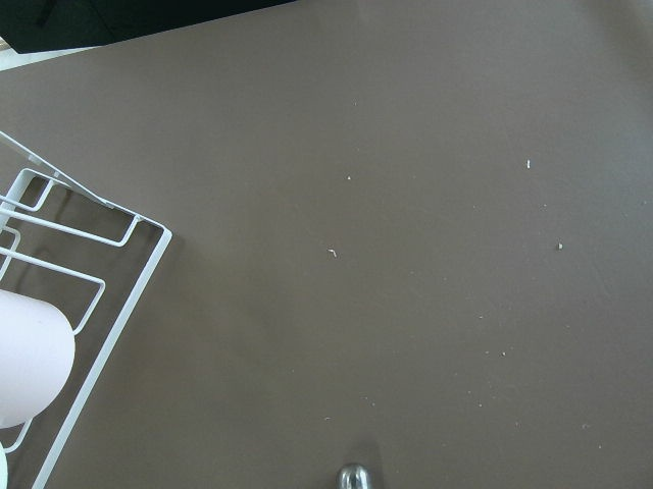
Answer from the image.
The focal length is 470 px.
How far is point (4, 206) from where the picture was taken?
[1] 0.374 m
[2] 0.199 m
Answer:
1
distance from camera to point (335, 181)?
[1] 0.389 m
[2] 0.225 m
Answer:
1
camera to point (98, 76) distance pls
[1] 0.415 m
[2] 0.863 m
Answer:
1
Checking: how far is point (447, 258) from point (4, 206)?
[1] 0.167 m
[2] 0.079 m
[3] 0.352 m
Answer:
3
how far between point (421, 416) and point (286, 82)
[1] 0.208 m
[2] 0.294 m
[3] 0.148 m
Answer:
2
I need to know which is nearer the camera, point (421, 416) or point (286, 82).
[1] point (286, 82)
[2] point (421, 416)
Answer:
2
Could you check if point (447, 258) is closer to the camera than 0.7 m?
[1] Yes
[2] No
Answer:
1
